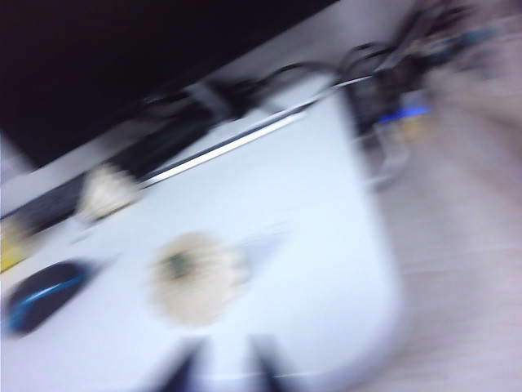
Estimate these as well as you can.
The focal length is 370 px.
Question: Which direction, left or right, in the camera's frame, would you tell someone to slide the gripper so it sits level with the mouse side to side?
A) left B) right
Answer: A) left

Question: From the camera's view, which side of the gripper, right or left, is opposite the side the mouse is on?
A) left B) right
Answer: B) right

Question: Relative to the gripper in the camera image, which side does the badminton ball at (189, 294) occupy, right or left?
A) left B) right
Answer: A) left

